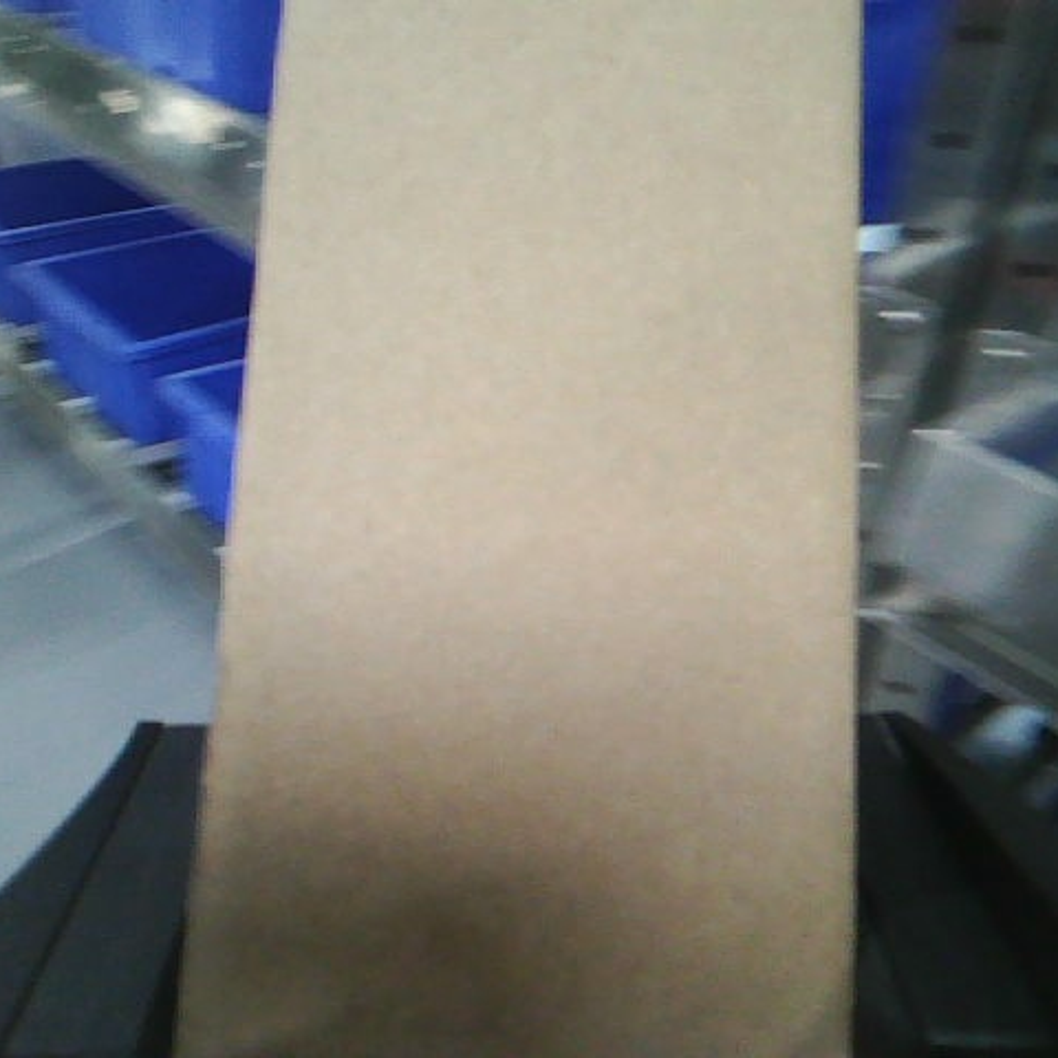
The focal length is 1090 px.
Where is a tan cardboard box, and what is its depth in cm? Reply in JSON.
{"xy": [541, 530], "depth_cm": 8.6}
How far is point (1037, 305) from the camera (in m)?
0.58
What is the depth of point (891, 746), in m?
0.11
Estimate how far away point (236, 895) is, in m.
0.08
